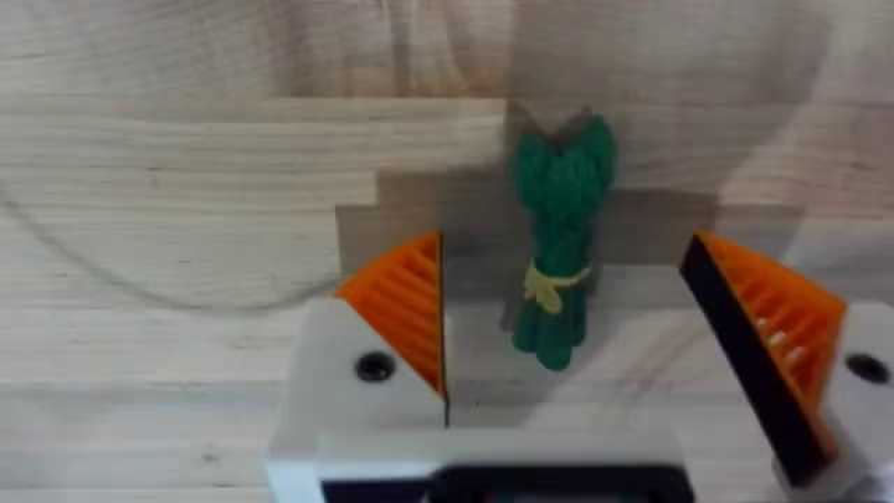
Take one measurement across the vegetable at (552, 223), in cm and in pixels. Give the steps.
Actual size: about 9.6 cm
Edges: (529, 351), (571, 119)
Size in pixels = sqrt((571 - 529)^2 + (351 - 119)^2) = 236 px
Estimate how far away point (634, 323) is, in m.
0.220
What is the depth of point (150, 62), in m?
0.169
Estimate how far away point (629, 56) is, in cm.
16.9
